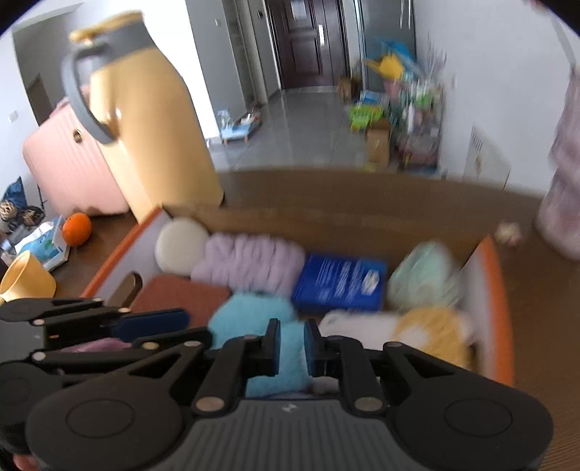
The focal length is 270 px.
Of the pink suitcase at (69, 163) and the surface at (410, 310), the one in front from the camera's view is the surface at (410, 310).
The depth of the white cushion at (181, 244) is 0.25m.
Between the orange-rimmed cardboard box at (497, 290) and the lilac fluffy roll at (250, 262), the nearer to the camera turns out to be the orange-rimmed cardboard box.
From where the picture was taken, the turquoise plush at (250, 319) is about 0.19m away.
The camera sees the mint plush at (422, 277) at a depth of 0.17m.
